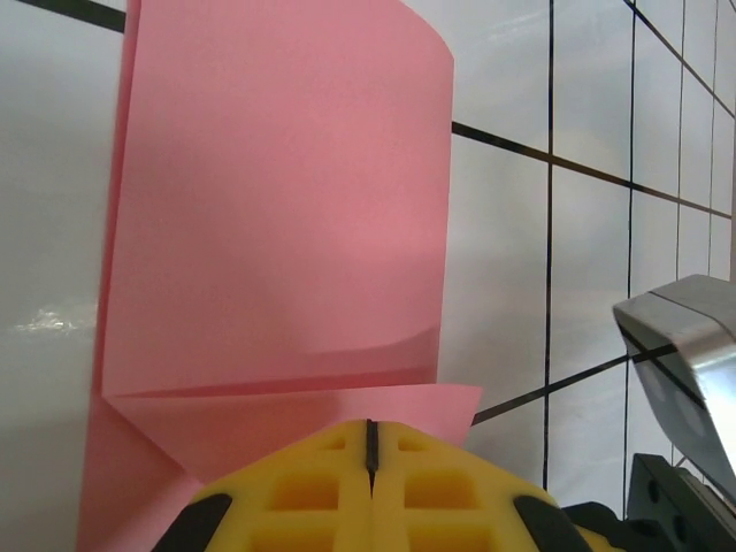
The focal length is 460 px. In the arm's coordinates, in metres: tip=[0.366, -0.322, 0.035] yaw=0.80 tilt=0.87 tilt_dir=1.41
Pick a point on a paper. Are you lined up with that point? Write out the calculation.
Paper: pixel (275, 207)
Where the gripper would land, going straight down: (303, 418)
Offset right in the picture ≈ -0.008 m
Offset up in the picture ≈ 0.050 m
Picture right, in the arm's axes = (cos(yaw), sin(yaw)) = (cos(0.80), sin(0.80)) = (0.697, 0.717)
Picture up, in the arm's axes = (-sin(yaw), cos(yaw)) = (-0.717, 0.697)
Move = offset right × picture right + offset up × picture up = -0.008 × (0.697, 0.717) + 0.050 × (-0.717, 0.697) = (-0.041, 0.029) m
New position = tip + move = (0.366, -0.322) + (-0.041, 0.029) = (0.325, -0.293) m
Distance to move = √((-0.041)² + 0.029²) = 0.050 m
Lined up (within 0.02 m)? 0.050 ≥ 0.02, so no
